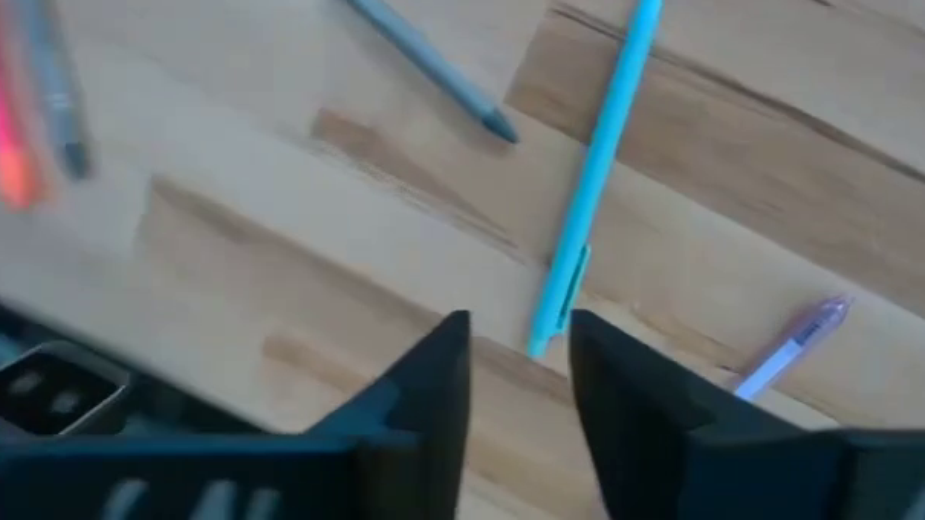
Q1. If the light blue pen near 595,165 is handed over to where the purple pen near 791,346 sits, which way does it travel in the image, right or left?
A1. Right

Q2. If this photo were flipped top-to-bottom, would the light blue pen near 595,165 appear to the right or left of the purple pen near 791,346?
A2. Left

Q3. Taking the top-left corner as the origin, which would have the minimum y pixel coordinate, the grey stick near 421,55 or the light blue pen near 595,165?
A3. The grey stick

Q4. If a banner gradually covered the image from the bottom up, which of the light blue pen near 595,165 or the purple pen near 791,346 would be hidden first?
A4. The purple pen

